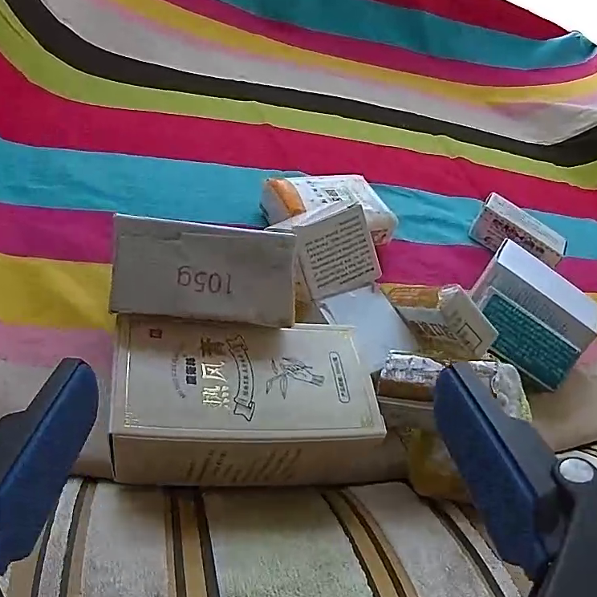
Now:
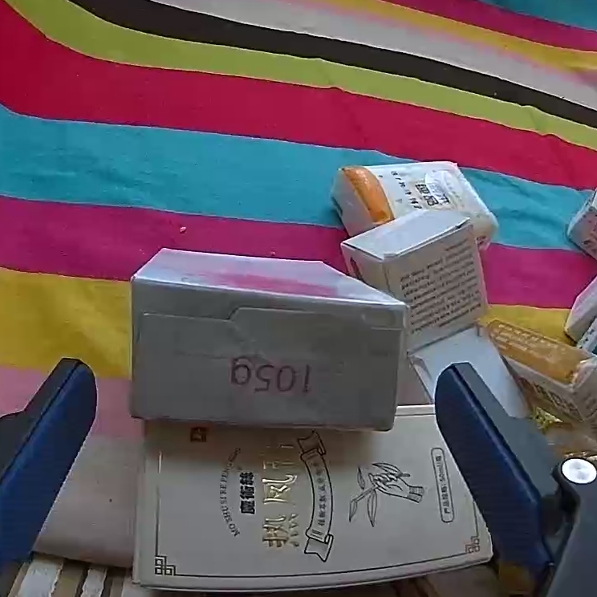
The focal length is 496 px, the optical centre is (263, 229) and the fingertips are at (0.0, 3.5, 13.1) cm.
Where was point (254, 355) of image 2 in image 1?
[193, 265]
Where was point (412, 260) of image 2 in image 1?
[314, 230]
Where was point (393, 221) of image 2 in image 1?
[305, 213]
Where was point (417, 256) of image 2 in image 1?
[317, 227]
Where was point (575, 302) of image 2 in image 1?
[475, 284]
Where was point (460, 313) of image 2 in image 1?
[357, 274]
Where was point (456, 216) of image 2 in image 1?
[352, 204]
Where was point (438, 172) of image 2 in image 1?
[346, 182]
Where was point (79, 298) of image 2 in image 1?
[62, 274]
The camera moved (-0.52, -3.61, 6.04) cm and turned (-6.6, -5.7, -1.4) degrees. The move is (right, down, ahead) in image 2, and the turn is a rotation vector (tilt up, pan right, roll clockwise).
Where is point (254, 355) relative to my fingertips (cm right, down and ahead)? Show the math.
Match in image 1: (193, 265)
Lens distortion: small
Corrected for the turn = (193, 265) rotated by (6.6, 5.7, 1.4) degrees = (243, 207)
Parallax in y = 207 − 355 = -148 px
Pixels from centre = 207 − 229 = -22 px
Depth = (focal length × move down − pixels from centre × move ahead) ÷ parallax = (496 × (-3.61) − (-22) × 6.04) ÷ (-148) = (-1790.56 − (-132.88)) ÷ (-148) = -1657.68 ÷ (-148) = 11.2 cm
Right of the camera = (x − centre x) × depth ÷ focal length = (254 − 263) × 11.2 ÷ 496 = -0.2 cm
Down from the camera = (y − centre y) × depth ÷ focal length = (355 − 229) × 11.2 ÷ 496 = 2.8 cm
Offset = (right, down, depth) − fingertips = (-0.2, 2.8, 11.2) − (0.0, 3.5, 13.1) = (-0.2, -0.7, -1.9) cm
Between the fingers? maybe
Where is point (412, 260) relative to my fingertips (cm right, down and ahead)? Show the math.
Match in image 1: (314, 230)
Lens distortion: small
Corrected for the turn = (314, 230) rotated by (6.6, 5.7, 1.4) degrees = (366, 174)
Parallax in y = 174 − 260 = -86 px
Pixels from centre = 174 − 229 = -55 px
Depth = (focal length × move down − pixels from centre × move ahead) ÷ parallax = (496 × (-3.61) − (-55) × 6.04) ÷ (-86) = (-1790.56 − (-332.2)) ÷ (-86) = -1458.36 ÷ (-86) = 17.0 cm
Right of the camera ≈ 5.3 cm
Down from the camera ≈ 1.1 cm
Offset = (right, down, depth) − fingertips = (5.3, 1.1, 17.0) − (0.0, 3.5, 13.1) = (5.3, -2.4, 3.9) cm
Between the fingers? no
